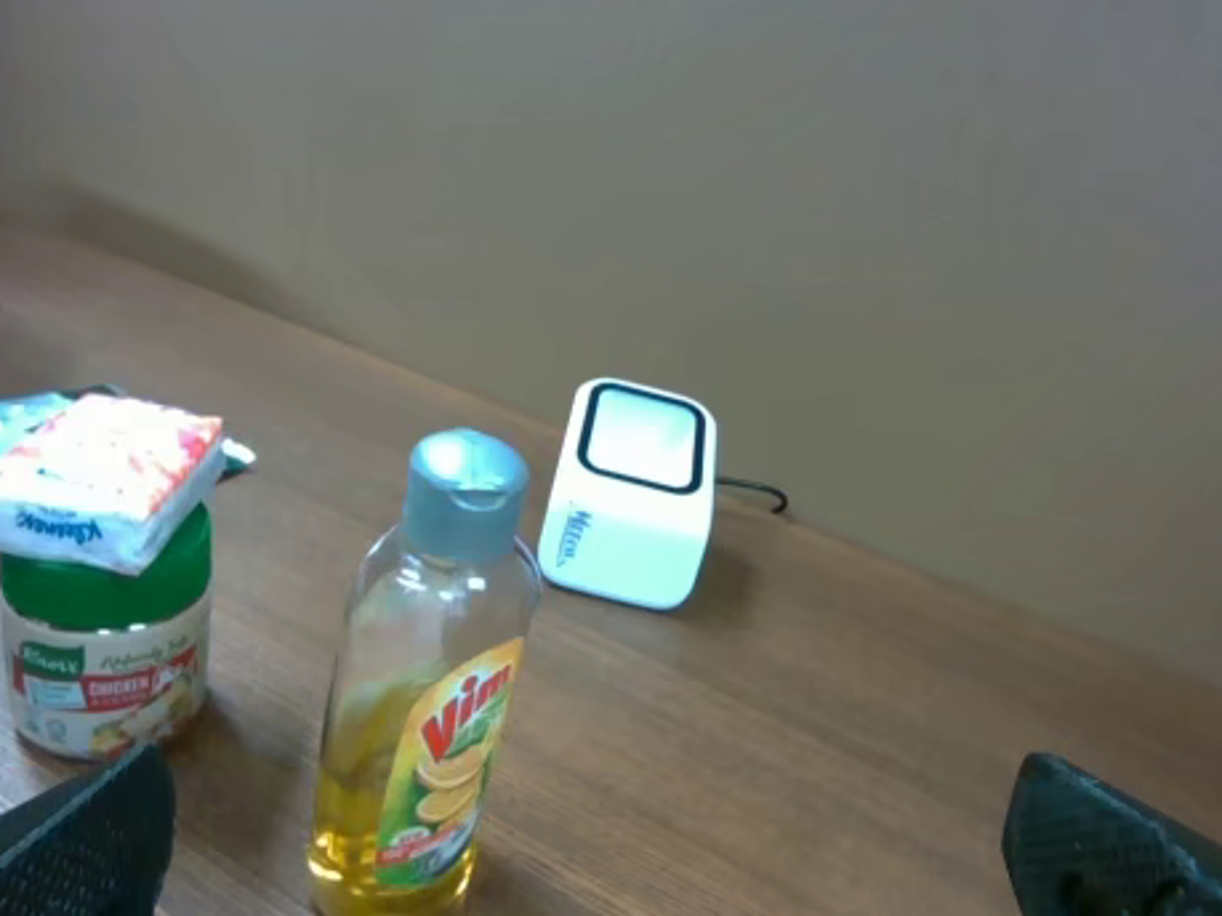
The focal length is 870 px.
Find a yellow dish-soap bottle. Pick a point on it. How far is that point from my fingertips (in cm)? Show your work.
Where the fingertips would meet: at (588, 794), depth: about 9.5 cm
Yellow dish-soap bottle: at (448, 576), depth: about 22.6 cm
Ahead = object depth - fingertip depth = 22.6 - 9.5 = 13.1 cm
Right of the fingertips: about -3.7 cm
Down from the fingertips: about -0.9 cm
Straight-line distance = sqrt(ahead^2 + right^2 + down^2) = sqrt(13.1^2 + (-3.7)^2 + (-0.9)^2) = 13.6 cm
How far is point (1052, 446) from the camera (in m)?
0.551
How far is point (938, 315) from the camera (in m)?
0.555
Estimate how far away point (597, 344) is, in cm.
65.8
